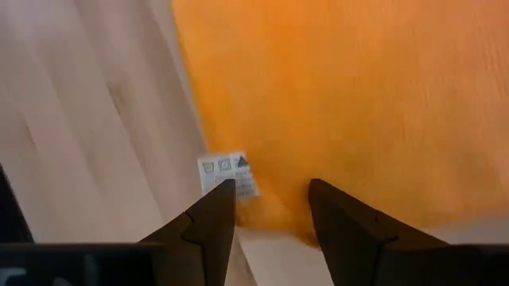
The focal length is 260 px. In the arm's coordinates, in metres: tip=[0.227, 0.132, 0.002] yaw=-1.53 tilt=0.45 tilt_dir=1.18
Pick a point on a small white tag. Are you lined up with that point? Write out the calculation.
Small white tag: at (219, 167)
Going straight down, the gripper lands at: (287, 179)
Error right in the picture ≈ -0.034 m
Error up in the picture ≈ 0.002 m
Picture right, in the arm's axes = (cos(yaw), sin(yaw)) = (cos(-1.53), sin(-1.53)) = (0.041, -0.999)
Picture up, in the arm's axes = (-sin(yaw), cos(yaw)) = (0.999, 0.041)
Move = error right × picture right + error up × picture up = -0.034 × (0.041, -0.999) + 0.002 × (0.999, 0.041) = (0.001, 0.034) m
New position = tip + move = (0.227, 0.132) + (0.001, 0.034) = (0.228, 0.166) m
Length of the move = √(0.001² + 0.034²) = 0.034 m
Lined up (within 0.02 m)? 0.034 ≥ 0.02, so no
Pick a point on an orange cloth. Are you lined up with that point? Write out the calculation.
Orange cloth: at (351, 87)
Going straight down, the gripper lands at: (287, 179)
Error right in the picture ≈ 0.025 m
Error up in the picture ≈ 0.041 m
Picture right, in the arm's axes = (cos(yaw), sin(yaw)) = (cos(-1.53), sin(-1.53)) = (0.041, -0.999)
Picture up, in the arm's axes = (-sin(yaw), cos(yaw)) = (0.999, 0.041)
Move = error right × picture right + error up × picture up = 0.025 × (0.041, -0.999) + 0.041 × (0.999, 0.041) = (0.042, -0.023) m
New position = tip + move = (0.227, 0.132) + (0.042, -0.023) = (0.269, 0.109) m
Length of the move = √(0.042² + (-0.023)²) = 0.048 m
Lined up (within 0.02 m)? 0.048 ≥ 0.02, so no
